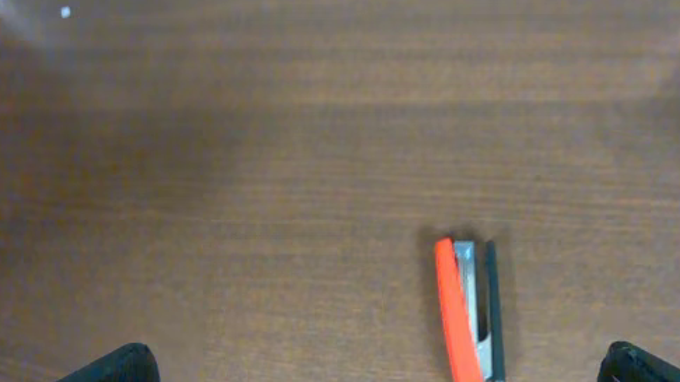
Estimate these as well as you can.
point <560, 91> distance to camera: 13.6 inches.
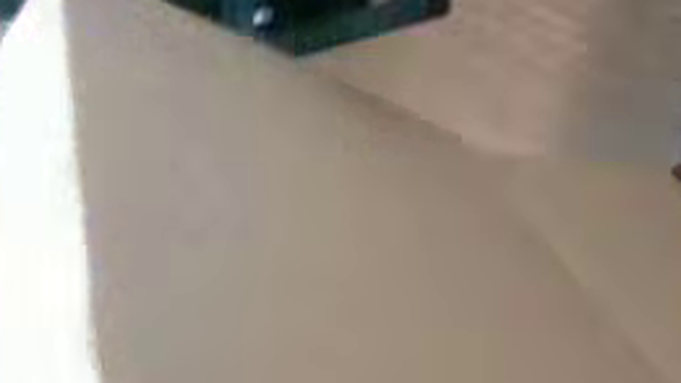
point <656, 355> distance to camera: 7.0 inches.
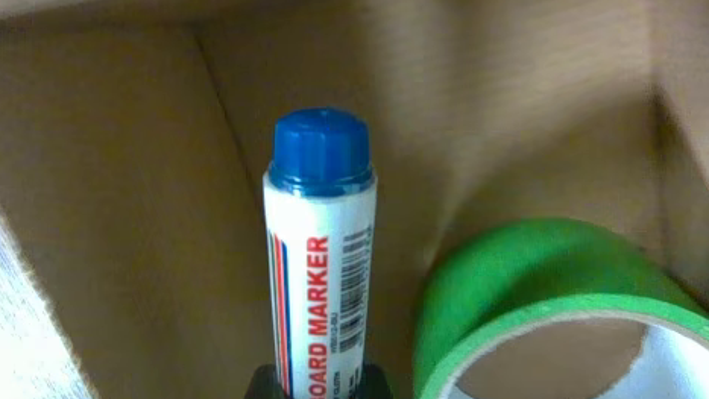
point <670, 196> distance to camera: 6.2 inches.
